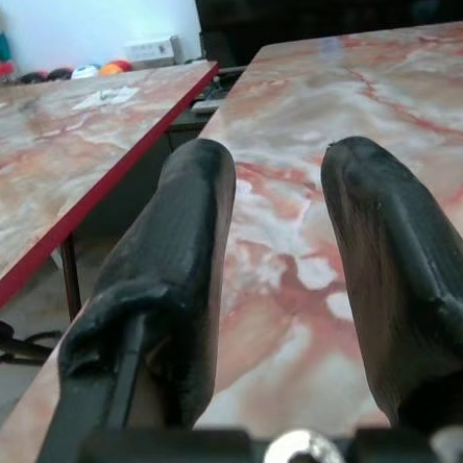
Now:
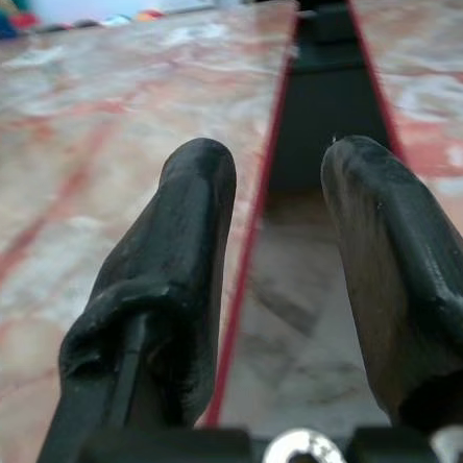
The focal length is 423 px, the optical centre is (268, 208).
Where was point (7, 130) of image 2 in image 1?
out of view
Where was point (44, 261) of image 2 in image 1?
out of view
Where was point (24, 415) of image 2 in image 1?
out of view
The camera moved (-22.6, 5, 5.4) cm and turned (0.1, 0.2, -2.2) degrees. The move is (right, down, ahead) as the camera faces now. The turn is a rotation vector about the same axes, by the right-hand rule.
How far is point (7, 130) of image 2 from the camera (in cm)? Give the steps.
In image 1: out of view, so can't triangulate
Estimated depth ~ 46.0 cm
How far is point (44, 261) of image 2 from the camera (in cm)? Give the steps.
In image 1: out of view, so can't triangulate
Estimated depth ~ 24.9 cm
